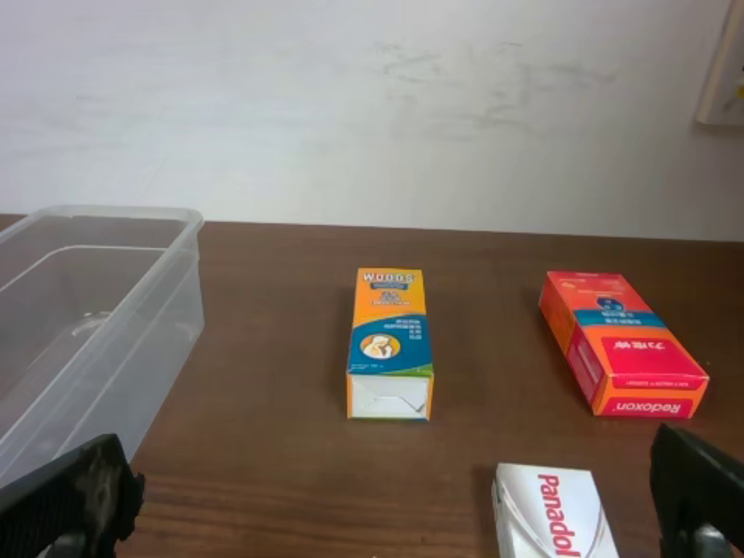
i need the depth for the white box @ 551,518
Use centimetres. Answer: The white box @ 551,518 sits about 25 centimetres away.
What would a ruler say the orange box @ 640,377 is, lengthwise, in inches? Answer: My estimate is 6 inches.
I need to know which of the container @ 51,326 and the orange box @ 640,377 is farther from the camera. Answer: The container is further away.
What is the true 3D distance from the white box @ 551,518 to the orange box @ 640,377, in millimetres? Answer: Around 129 millimetres, point to point.
